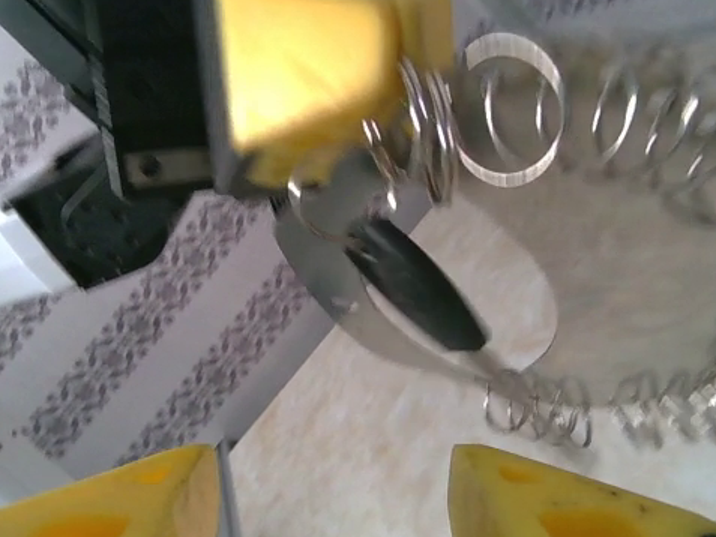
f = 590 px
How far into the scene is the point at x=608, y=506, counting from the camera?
About 7.3 cm.
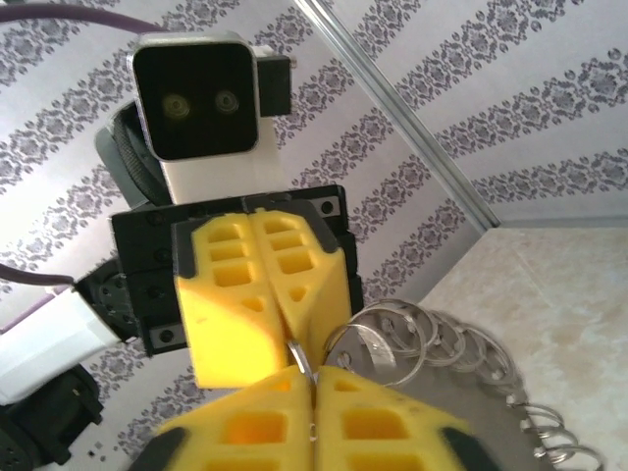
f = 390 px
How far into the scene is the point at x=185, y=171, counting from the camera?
About 15.9 cm.
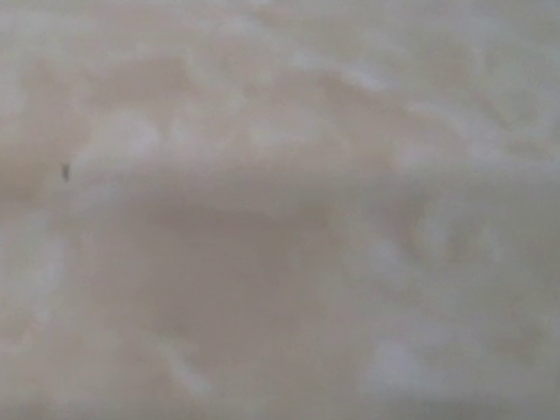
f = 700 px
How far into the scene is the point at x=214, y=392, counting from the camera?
About 15.6 cm.
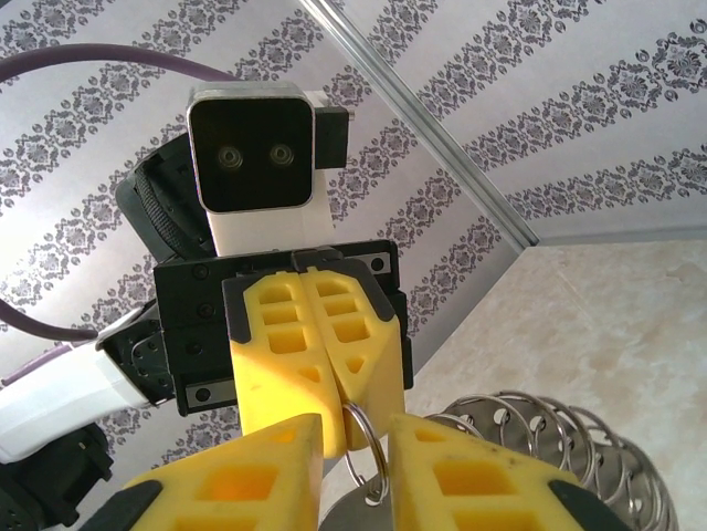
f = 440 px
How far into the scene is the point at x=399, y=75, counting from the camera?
About 82.7 cm.
